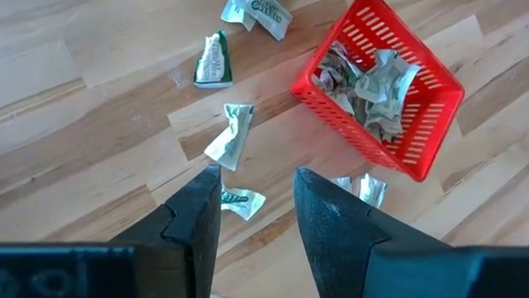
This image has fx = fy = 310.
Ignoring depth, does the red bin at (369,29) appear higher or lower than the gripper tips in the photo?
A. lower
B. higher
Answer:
B. higher
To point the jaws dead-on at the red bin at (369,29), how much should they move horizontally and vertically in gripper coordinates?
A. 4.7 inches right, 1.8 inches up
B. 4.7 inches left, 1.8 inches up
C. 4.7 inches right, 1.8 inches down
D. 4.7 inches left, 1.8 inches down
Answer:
A. 4.7 inches right, 1.8 inches up
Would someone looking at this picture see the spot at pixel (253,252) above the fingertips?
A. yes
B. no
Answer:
B. no
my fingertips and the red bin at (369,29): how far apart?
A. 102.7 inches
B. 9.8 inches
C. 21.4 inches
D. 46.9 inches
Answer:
B. 9.8 inches
